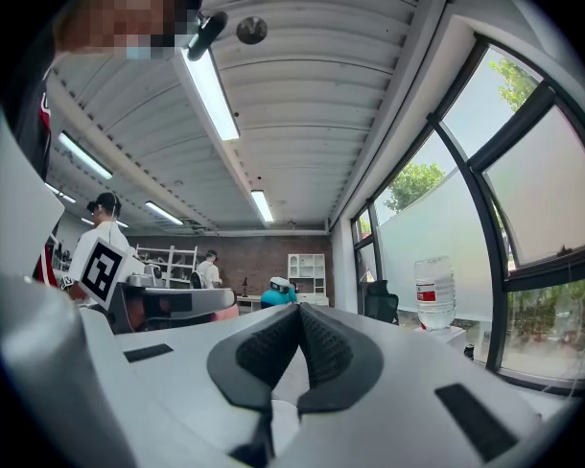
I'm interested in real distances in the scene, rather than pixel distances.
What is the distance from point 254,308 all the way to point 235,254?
6.134ft

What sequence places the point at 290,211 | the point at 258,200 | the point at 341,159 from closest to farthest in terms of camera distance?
the point at 341,159, the point at 258,200, the point at 290,211

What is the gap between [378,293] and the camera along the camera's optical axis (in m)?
1.430

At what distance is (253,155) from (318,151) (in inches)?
40.43

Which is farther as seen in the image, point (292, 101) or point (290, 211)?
point (290, 211)

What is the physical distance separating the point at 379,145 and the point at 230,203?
346.3cm

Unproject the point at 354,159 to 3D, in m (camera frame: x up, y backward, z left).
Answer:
(1.234, -2.120, -1.015)

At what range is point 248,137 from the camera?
1.778 metres

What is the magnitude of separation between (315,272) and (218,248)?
3.413m

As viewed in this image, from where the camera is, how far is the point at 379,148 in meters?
1.587

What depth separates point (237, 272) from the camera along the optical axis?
4597mm

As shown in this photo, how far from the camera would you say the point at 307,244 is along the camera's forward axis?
480.5 cm

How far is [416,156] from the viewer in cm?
132.5

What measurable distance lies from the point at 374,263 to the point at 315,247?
2259mm

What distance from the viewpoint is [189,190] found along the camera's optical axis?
2944 mm

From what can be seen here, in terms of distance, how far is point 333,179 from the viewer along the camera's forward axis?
2.660 m

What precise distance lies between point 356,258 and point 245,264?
340.3 cm

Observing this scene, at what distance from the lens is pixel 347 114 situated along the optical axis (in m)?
1.399

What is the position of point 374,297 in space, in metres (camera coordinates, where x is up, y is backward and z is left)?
(-0.758, -1.486, -0.961)

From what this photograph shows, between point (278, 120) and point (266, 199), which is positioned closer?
point (278, 120)

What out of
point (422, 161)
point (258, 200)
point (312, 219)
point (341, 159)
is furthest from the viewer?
point (312, 219)

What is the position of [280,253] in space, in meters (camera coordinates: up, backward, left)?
(-0.650, -4.736, 0.395)

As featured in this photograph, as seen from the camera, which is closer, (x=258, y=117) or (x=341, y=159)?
(x=258, y=117)
